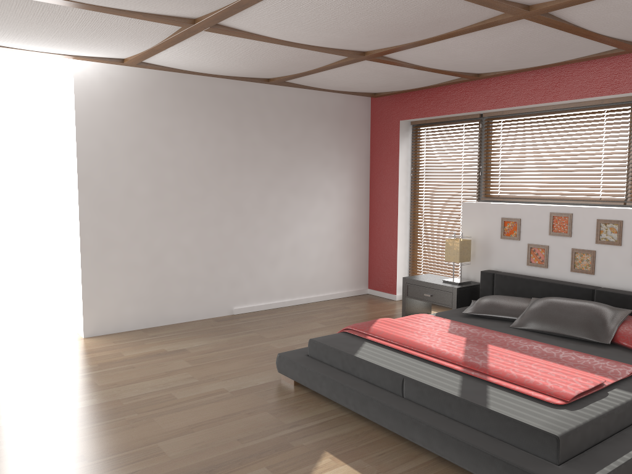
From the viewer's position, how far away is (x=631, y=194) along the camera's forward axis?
4.50 meters

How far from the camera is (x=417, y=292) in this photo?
549cm

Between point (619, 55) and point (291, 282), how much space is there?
380cm

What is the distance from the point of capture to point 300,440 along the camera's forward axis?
296 cm

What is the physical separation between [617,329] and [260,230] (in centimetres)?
349

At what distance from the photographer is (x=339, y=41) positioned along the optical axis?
366 cm

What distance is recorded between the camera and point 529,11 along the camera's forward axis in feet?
10.2

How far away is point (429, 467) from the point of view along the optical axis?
2695 mm

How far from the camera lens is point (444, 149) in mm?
6042

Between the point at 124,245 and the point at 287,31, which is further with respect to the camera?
the point at 124,245

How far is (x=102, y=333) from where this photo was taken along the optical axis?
498 cm

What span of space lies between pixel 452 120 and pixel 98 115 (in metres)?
3.55

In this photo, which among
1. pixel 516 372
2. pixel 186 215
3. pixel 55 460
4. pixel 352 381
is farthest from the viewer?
pixel 186 215

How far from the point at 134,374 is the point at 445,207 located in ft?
12.1

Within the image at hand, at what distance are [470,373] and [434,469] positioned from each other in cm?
63

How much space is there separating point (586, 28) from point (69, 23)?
319cm

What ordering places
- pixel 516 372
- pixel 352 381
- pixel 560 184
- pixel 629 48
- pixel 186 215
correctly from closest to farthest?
pixel 516 372 → pixel 352 381 → pixel 629 48 → pixel 560 184 → pixel 186 215

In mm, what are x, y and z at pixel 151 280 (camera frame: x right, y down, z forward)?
(-1566, 414, 5211)

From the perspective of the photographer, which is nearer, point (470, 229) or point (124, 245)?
point (124, 245)

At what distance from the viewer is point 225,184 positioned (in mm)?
5590

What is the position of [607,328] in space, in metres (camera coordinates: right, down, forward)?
(1.97, 0.62, 3.71)

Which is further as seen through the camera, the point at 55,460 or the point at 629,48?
the point at 629,48

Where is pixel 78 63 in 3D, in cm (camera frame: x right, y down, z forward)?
(-203, -148, 467)
